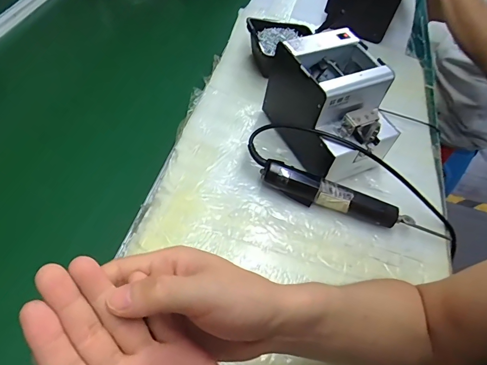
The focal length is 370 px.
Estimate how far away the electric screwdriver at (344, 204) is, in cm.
52.6
